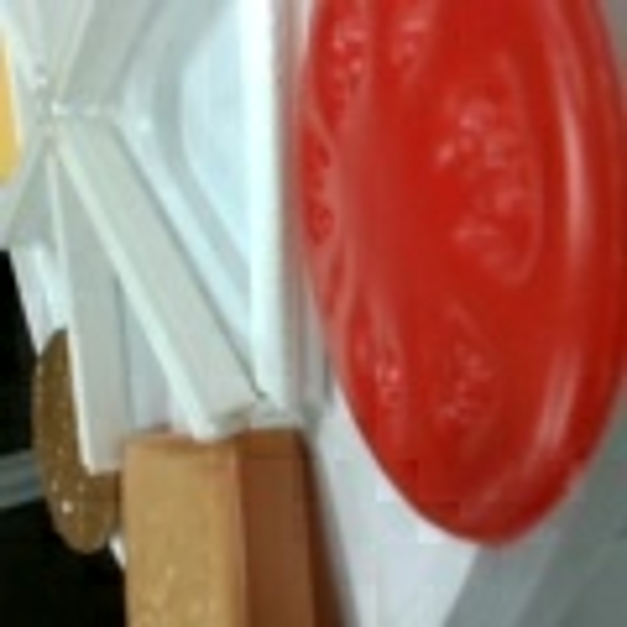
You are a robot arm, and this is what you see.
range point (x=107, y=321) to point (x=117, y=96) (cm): 5.4
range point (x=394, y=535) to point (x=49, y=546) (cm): 76.9
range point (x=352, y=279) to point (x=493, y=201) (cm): 3.3
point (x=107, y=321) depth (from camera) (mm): 190
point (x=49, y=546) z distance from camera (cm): 80.1
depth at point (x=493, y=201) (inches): 2.5
